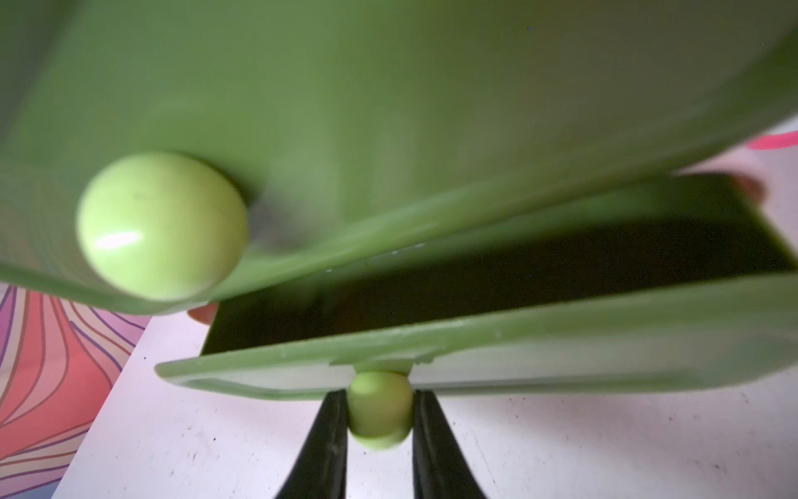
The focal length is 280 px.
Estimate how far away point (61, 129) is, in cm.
4.9
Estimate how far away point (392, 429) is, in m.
0.083
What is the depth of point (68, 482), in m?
0.400
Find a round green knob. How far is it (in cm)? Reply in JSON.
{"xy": [380, 392], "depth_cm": 8.6}
